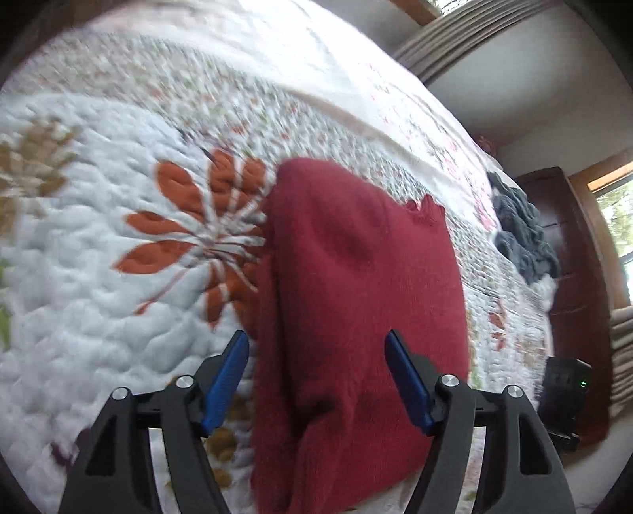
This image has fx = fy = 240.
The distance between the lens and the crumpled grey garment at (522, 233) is 73.4 centimetres.
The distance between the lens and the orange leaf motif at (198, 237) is 14.7 centimetres.
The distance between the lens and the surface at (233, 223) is 16.9 centimetres.
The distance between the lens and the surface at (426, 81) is 110.2 centimetres.
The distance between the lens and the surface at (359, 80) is 44.4 centimetres.
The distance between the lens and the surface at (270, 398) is 12.9 centimetres.
